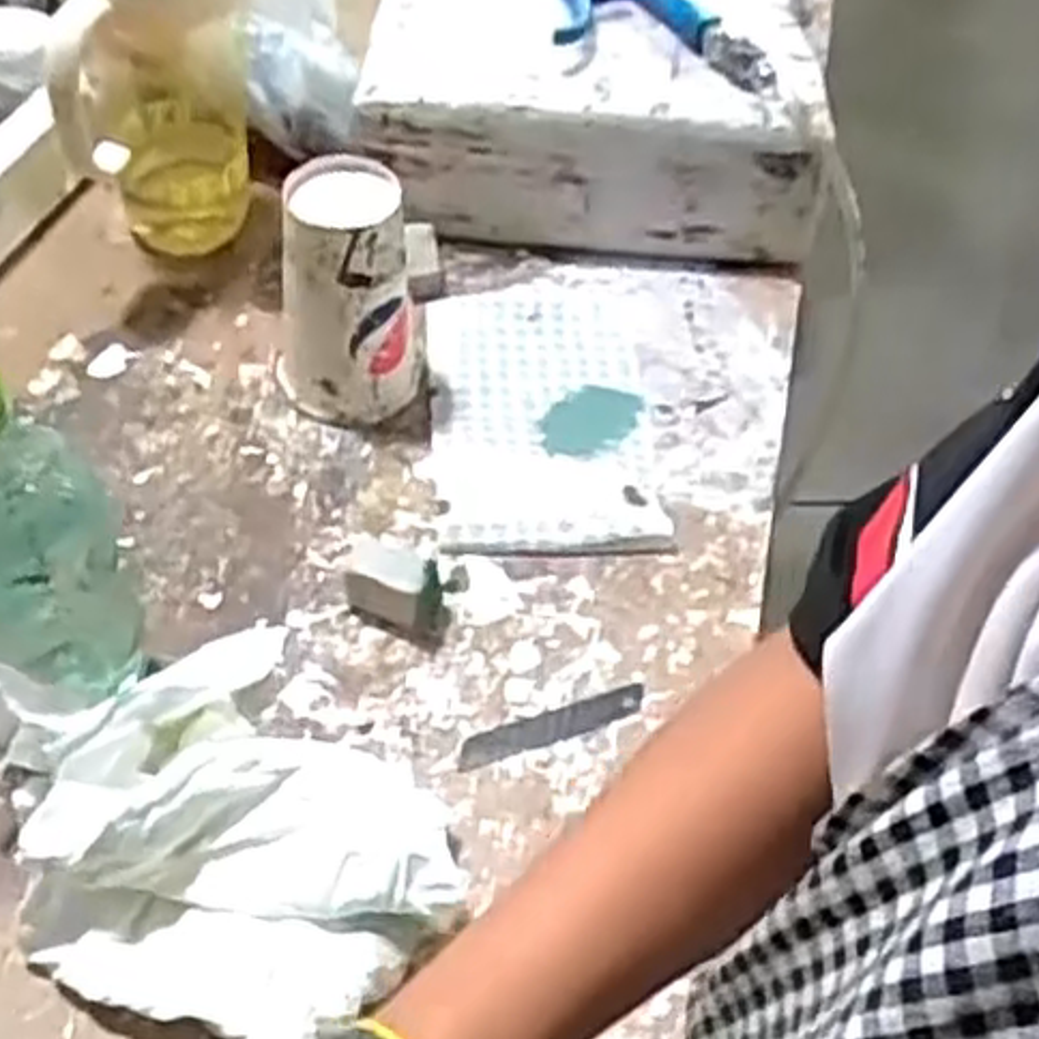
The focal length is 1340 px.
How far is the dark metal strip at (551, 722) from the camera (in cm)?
66.0
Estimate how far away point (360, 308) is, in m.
0.72
